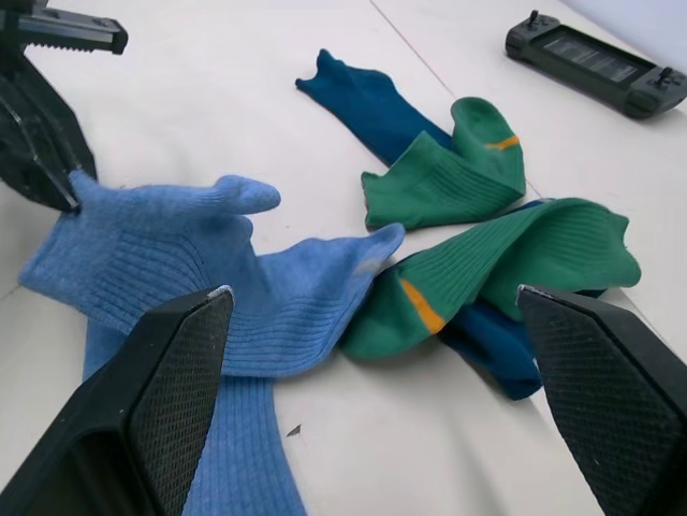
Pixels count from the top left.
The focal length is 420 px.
Prompt: Of the surface at (298, 183) and the surface at (615, 431), which lies nearer to the camera?
(A) the surface at (615, 431)
(B) the surface at (298, 183)
Response: (A) the surface at (615, 431)

Prompt: For this image, determine the depth of the surface at (375, 223).
(A) 387 millimeters
(B) 268 millimeters
(C) 185 millimeters
(D) 128 millimeters
Response: (B) 268 millimeters

Prompt: With the surface at (37, 273) as zero, what's the depth of the surface at (584, 84)?
(A) 172 millimeters
(B) 328 millimeters
(C) 90 millimeters
(D) 47 millimeters
Response: (B) 328 millimeters

Prompt: Depth reading at the surface at (410, 122)?
(A) 686 millimeters
(B) 355 millimeters
Response: (B) 355 millimeters

Prompt: How far are the surface at (584, 84) and the surface at (410, 122) from each other?
(A) 79 millimeters
(B) 257 millimeters
(C) 465 millimeters
(D) 142 millimeters
Response: (B) 257 millimeters

Prompt: Depth estimate for the surface at (578, 371), please.
(A) 14 millimeters
(B) 44 millimeters
(C) 78 millimeters
(D) 25 millimeters
Response: (C) 78 millimeters

Prompt: Estimate, in the real 3D scene, the distance from the surface at (298, 183) to the surface at (615, 431).
(A) 525 millimeters
(B) 248 millimeters
Response: (B) 248 millimeters

